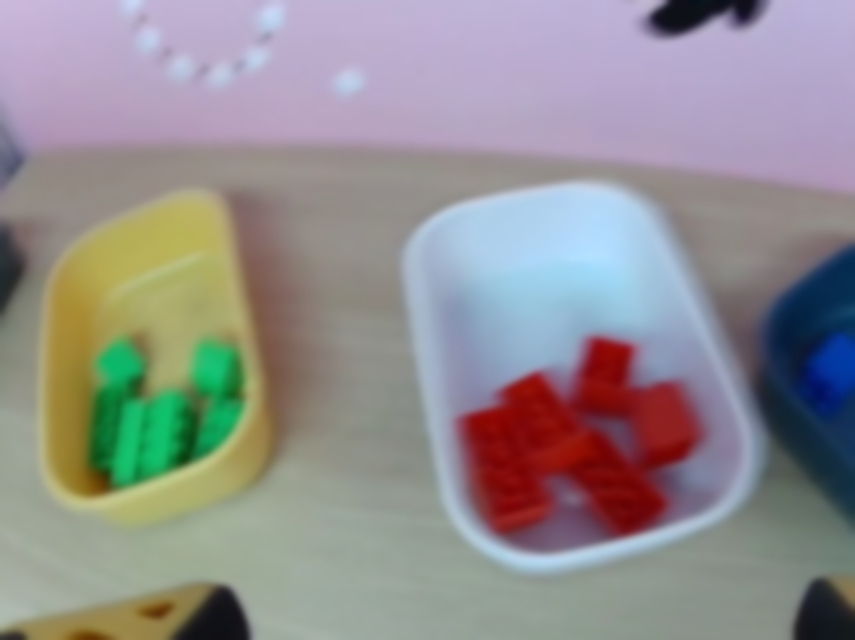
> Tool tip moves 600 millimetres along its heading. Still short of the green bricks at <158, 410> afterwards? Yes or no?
No
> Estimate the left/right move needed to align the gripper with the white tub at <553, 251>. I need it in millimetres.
From here, 29 millimetres to the right.
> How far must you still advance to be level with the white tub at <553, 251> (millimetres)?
The white tub at <553, 251> is 384 millimetres ahead.
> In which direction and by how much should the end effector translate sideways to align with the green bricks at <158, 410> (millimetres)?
Should be 230 millimetres to the left.
